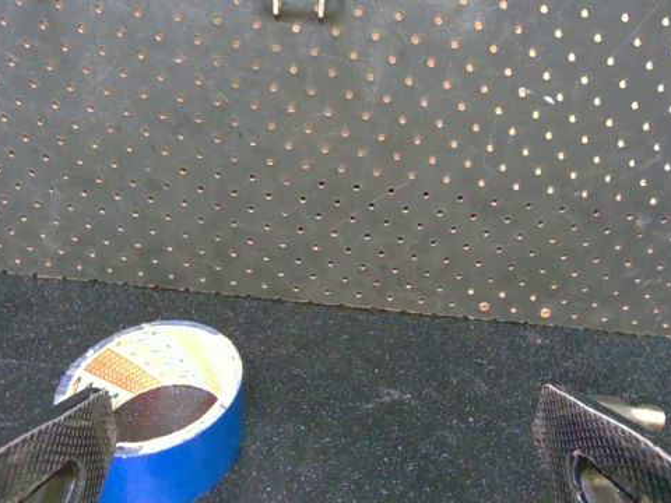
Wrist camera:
Guess how far the point at (76, 157) is from the lens. Give it in centimetres. A rough figure will do.
Answer:
33
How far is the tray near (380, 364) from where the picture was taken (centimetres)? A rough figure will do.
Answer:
Not in view.
